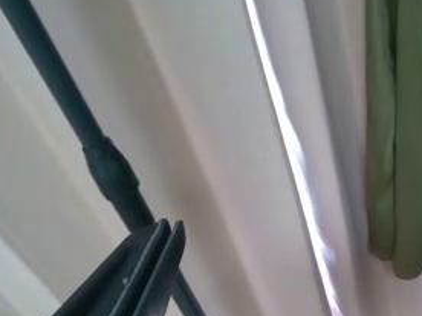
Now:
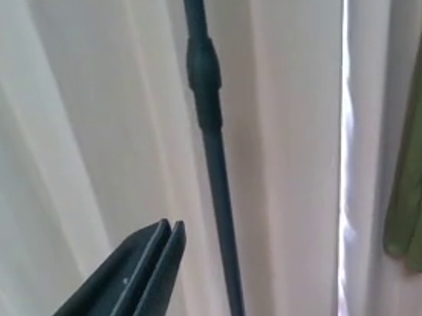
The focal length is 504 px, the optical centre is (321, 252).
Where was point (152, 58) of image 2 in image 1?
[62, 133]
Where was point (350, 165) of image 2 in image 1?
[311, 191]
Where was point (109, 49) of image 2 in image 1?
[10, 137]
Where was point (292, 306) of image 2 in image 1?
out of view
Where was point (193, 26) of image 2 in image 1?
[87, 131]
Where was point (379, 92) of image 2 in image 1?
[323, 115]
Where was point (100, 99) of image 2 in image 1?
[19, 192]
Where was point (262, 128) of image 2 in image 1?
[205, 172]
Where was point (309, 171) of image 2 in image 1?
[268, 205]
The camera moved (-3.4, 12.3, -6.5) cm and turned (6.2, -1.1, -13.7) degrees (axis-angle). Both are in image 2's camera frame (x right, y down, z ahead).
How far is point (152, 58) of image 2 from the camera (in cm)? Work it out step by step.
In image 1: (62, 133)
Lens distortion: small
Corrected for the turn = (62, 133) rotated by (-6.2, 1.1, 13.7) degrees = (108, 135)
Shift in y = 135 - 58 = 77 px
Pixels from centre = 135 - 252 = -117 px
Depth = (focal length · move down - pixels from centre · move ahead) / shift = (504 · 12.3 - (-117) · (-6.5)) / 77 = (6199.2 - 760.5) / 77 = 5438.7 / 77 = 70.6 cm
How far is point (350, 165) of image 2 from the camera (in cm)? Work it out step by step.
In image 1: (311, 191)
Lens distortion: small
Corrected for the turn = (311, 191) rotated by (-6.2, 1.1, 13.7) degrees = (329, 246)
Shift in y = 246 - 165 = 81 px
Pixels from centre = 246 - 252 = -6 px
Depth = (focal length · move down - pixels from centre · move ahead) / shift = (504 · 12.3 - (-6) · (-6.5)) / 81 = (6199.2 - 39) / 81 = 6160.2 / 81 = 76.1 cm
